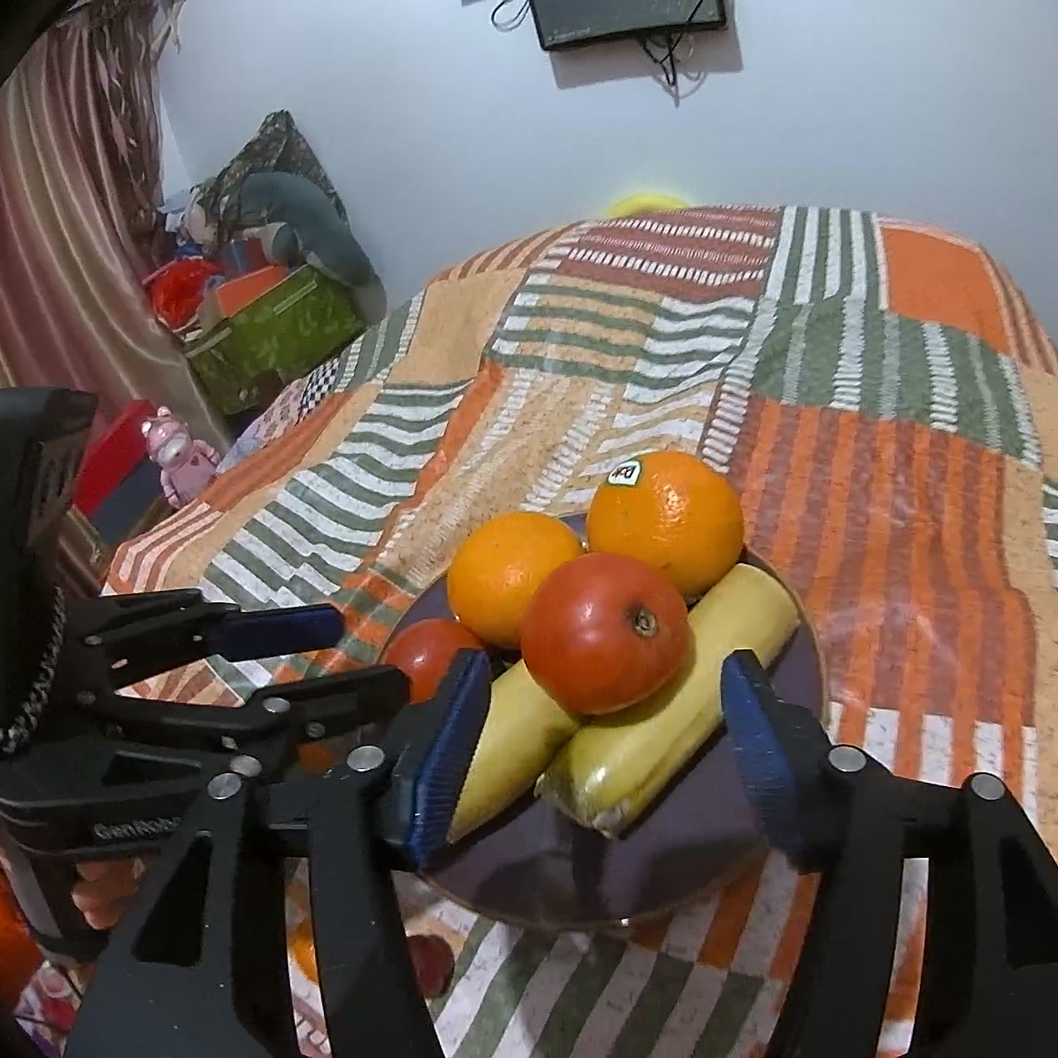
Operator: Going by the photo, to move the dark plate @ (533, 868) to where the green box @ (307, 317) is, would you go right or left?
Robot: left
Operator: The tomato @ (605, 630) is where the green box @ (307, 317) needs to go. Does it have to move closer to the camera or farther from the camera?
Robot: closer
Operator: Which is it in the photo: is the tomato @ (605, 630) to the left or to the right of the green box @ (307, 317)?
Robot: right
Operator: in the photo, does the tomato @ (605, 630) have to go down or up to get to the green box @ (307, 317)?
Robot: up
